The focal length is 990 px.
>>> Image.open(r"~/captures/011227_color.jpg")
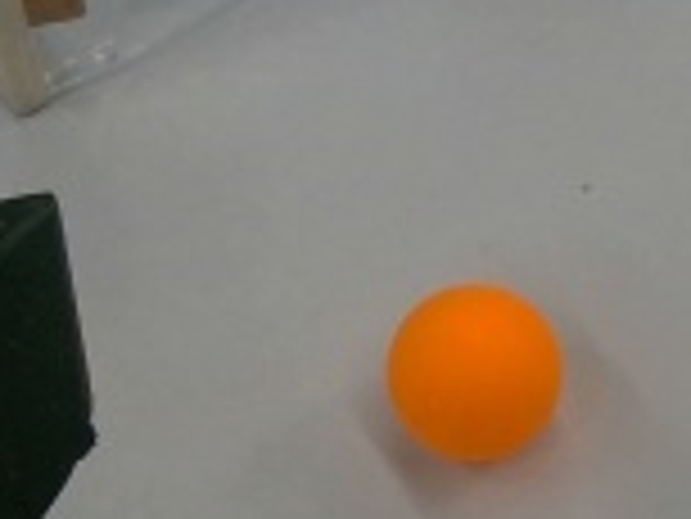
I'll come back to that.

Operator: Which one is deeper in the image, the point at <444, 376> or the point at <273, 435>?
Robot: The point at <273, 435>
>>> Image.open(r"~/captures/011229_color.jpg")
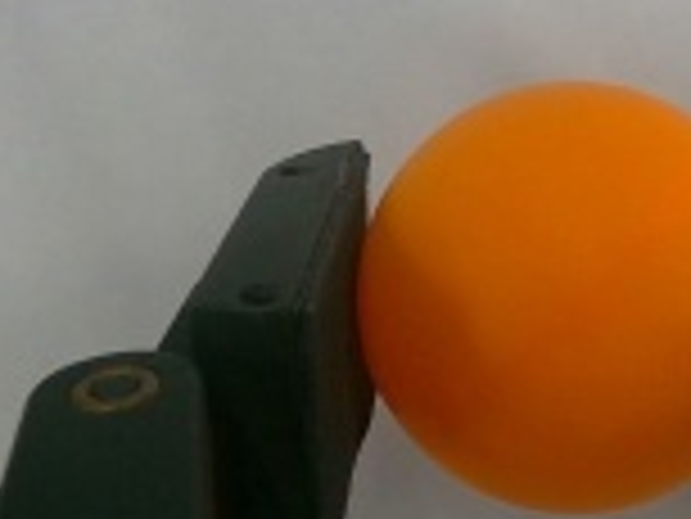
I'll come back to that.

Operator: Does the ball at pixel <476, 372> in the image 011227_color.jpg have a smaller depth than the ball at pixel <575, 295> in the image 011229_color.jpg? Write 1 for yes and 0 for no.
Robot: 0
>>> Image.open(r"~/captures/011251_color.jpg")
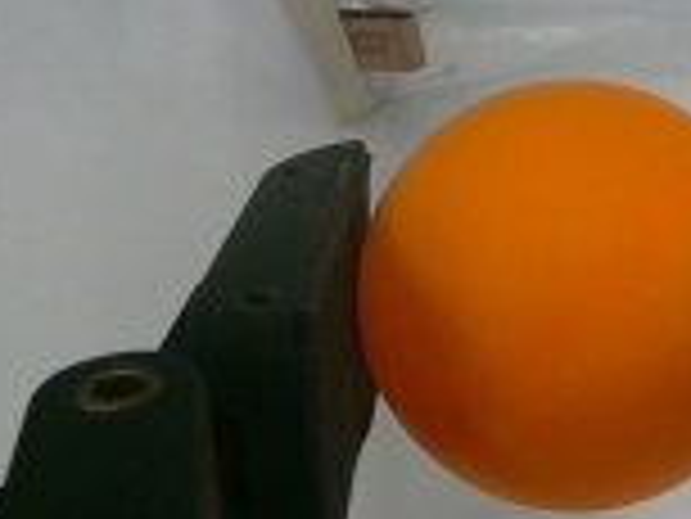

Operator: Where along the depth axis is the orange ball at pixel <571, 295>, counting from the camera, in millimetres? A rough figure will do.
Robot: About 85 mm
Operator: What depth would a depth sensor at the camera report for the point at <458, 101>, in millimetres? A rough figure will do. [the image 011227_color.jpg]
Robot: About 307 mm
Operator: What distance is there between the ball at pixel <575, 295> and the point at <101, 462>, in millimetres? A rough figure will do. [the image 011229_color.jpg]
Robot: About 41 mm
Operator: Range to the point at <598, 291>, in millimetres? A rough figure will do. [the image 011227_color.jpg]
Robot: About 255 mm
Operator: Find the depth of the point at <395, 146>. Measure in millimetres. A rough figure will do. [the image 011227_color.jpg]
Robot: About 298 mm
